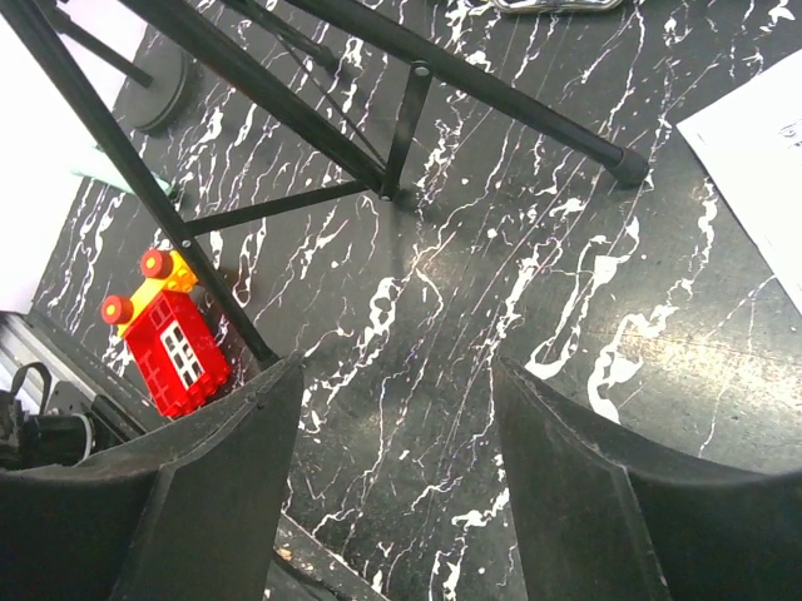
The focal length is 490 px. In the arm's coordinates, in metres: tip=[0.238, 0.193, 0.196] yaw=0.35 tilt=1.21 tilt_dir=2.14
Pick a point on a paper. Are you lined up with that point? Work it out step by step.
Paper: pixel (744, 137)
Going straight down, the gripper lands at: (547, 410)
Offset right in the picture ≈ 0.126 m
Offset up in the picture ≈ 0.147 m
Picture right, in the arm's axes = (cos(yaw), sin(yaw)) = (cos(0.35), sin(0.35)) = (0.939, 0.343)
Picture up, in the arm's axes = (-sin(yaw), cos(yaw)) = (-0.343, 0.939)
Move = offset right * picture right + offset up * picture up = 0.126 * (0.939, 0.343) + 0.147 * (-0.343, 0.939) = (0.068, 0.181) m
New position = tip + move = (0.238, 0.193) + (0.068, 0.181) = (0.306, 0.374) m
Length of the move = sqrt(0.068^2 + 0.181^2) = 0.193 m
Lined up (within 0.02 m)? 0.193 >= 0.02, so no
